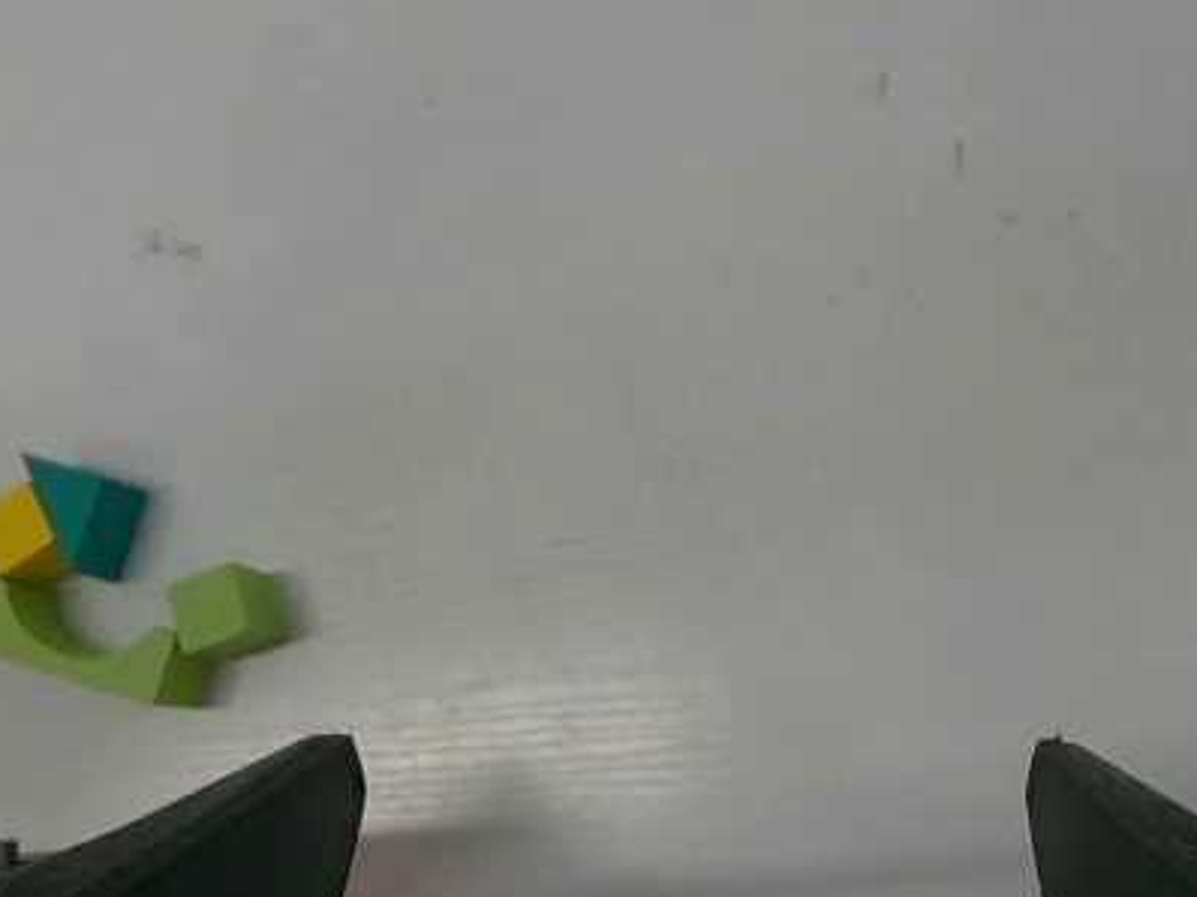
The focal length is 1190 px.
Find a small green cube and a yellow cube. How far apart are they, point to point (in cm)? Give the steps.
Small green cube: pixel (230, 609), depth ≈ 38.1 cm
Yellow cube: pixel (16, 534), depth ≈ 39.4 cm
Offset in the image plane ≈ 8.2 cm
Depth offset = 39.4 − 38.1 = 1.3 cm
Total distance = √(offset in the image plane² + depth offset²) = √(8.2² + 1.3²) = 8.3 cm
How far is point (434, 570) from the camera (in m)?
0.399
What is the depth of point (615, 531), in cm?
39.3
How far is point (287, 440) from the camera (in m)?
0.412
